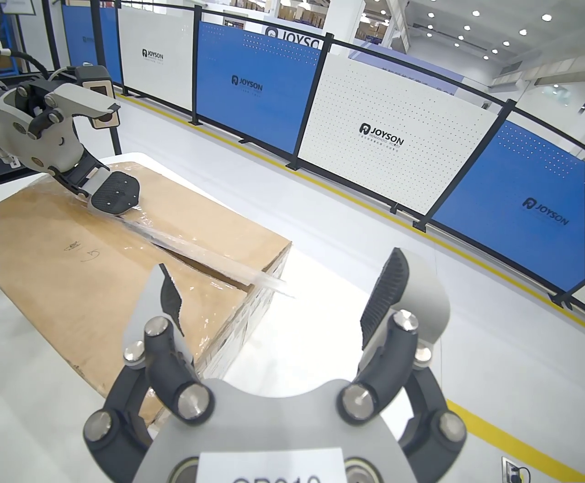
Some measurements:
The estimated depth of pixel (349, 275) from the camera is 1.4 metres.
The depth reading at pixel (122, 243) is 0.2 metres.
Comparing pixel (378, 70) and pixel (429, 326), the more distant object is pixel (378, 70).
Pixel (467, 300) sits 1.5 metres from the camera.
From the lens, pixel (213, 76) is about 2.1 metres away.
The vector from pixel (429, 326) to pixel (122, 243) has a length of 0.3 metres.
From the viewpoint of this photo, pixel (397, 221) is 2.1 metres away.
